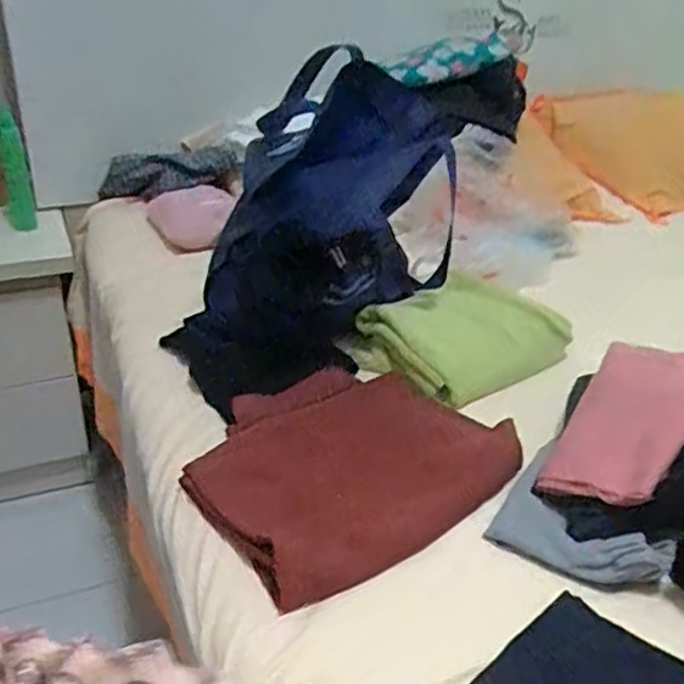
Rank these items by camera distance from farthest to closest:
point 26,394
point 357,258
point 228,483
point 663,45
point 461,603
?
point 663,45 → point 26,394 → point 357,258 → point 228,483 → point 461,603

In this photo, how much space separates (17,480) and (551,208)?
105.4 cm

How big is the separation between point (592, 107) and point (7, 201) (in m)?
1.29

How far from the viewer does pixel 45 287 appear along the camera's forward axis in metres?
1.13

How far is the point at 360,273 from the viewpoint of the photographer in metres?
0.86

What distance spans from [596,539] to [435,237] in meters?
0.66

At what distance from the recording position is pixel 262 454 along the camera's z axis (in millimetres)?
734

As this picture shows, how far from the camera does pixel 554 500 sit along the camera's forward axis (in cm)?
65.5

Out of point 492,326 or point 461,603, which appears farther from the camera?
point 492,326

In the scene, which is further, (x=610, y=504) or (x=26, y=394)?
(x=26, y=394)

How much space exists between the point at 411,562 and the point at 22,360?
2.608 ft

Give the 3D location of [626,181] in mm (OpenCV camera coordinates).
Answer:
(577, -325, 1477)

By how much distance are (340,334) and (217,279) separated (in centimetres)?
18.0

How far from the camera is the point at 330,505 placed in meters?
0.69

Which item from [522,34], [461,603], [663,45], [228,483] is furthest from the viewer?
[663,45]

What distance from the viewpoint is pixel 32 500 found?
51.52 inches

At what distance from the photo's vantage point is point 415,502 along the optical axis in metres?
0.70

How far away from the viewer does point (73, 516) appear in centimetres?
135.0

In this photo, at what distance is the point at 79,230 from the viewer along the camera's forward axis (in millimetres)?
1273

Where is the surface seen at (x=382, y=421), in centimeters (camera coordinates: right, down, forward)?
(4.4, 8.6, 78.2)

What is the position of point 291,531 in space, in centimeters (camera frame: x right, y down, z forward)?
(-4.6, 17.1, 65.8)

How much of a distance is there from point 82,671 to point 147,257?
899 millimetres

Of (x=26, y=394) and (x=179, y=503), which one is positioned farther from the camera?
(x=26, y=394)
